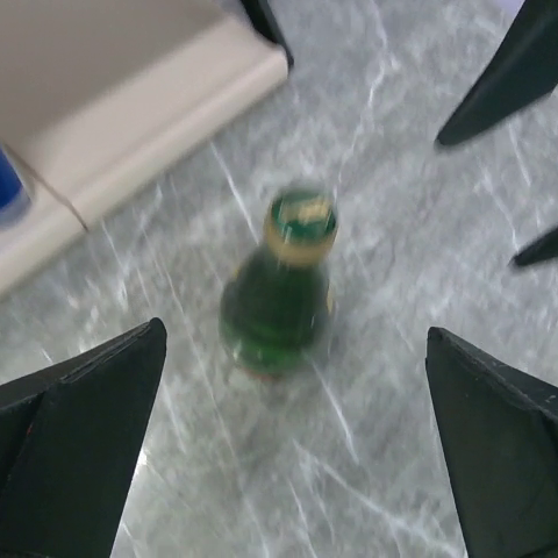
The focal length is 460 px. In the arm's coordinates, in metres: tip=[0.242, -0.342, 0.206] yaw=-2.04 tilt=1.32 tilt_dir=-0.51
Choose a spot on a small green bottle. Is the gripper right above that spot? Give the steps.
Small green bottle: pixel (276, 301)
Spot straight below the gripper: (254, 417)
Gap right in the picture ≈ -0.001 m
Gap up in the picture ≈ 0.034 m
Picture right, in the arm's axes = (cos(yaw), sin(yaw)) = (cos(-2.04), sin(-2.04)) = (-0.452, -0.892)
Picture up, in the arm's axes = (-sin(yaw), cos(yaw)) = (0.892, -0.452)
Move = gap right × picture right + gap up × picture up = -0.001 × (-0.452, -0.892) + 0.034 × (0.892, -0.452) = (0.031, -0.014) m
Goal = tip + move = (0.242, -0.342) + (0.031, -0.014) = (0.273, -0.356) m
Distance to move = √(0.031² + (-0.014)²) = 0.034 m
Lined up (within 0.02 m)? 0.034 ≥ 0.02, so no
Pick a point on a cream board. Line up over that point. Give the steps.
Cream board: pixel (98, 90)
Spot straight below the gripper: (254, 417)
Gap right in the picture ≈ -0.146 m
Gap up in the picture ≈ 0.246 m
Picture right, in the arm's axes = (cos(yaw), sin(yaw)) = (cos(-2.04), sin(-2.04)) = (-0.452, -0.892)
Picture up, in the arm's axes = (-sin(yaw), cos(yaw)) = (0.892, -0.452)
Move = gap right × picture right + gap up × picture up = -0.146 × (-0.452, -0.892) + 0.246 × (0.892, -0.452) = (0.285, 0.019) m
Goal = tip + move = (0.242, -0.342) + (0.285, 0.019) = (0.527, -0.323) m
Distance to move = √(0.285² + 0.019²) = 0.286 m
Lined up before the move (within 0.02 m)? 0.286 ≥ 0.02, so no
